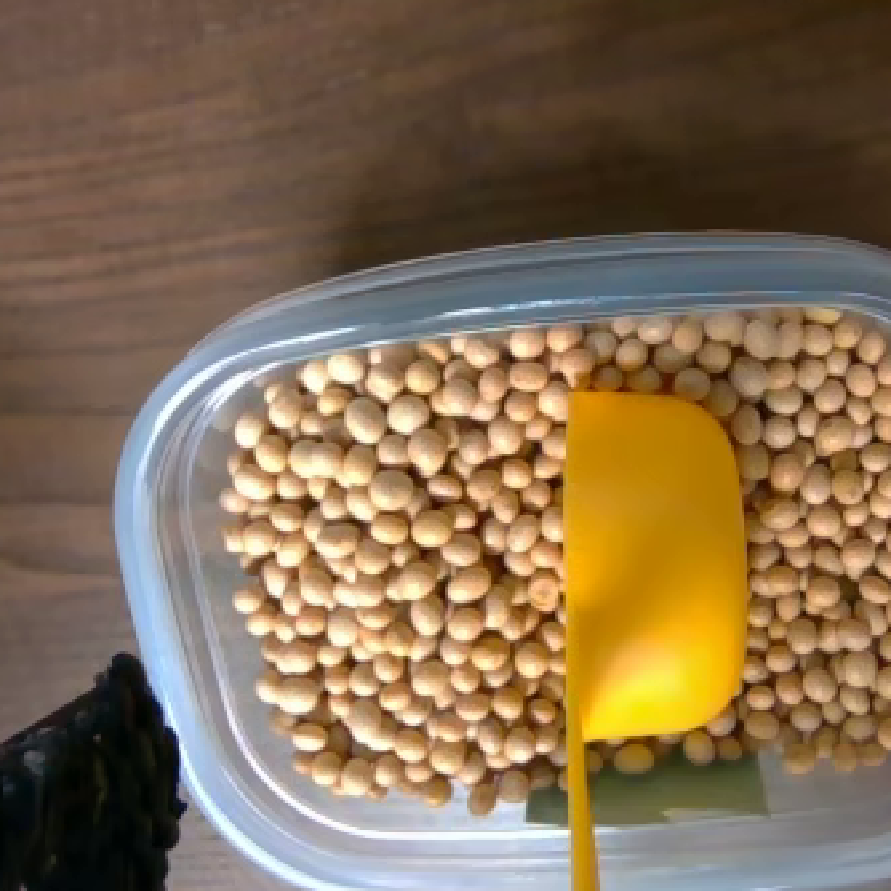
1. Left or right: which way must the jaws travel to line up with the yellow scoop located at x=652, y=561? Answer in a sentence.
In the photo, the yellow scoop located at x=652, y=561 is found to the right of the gripper.
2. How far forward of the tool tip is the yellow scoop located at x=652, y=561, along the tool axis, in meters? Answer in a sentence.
In the gripper's forward direction, the gap from the tips to the yellow scoop located at x=652, y=561 measures 0.052m.
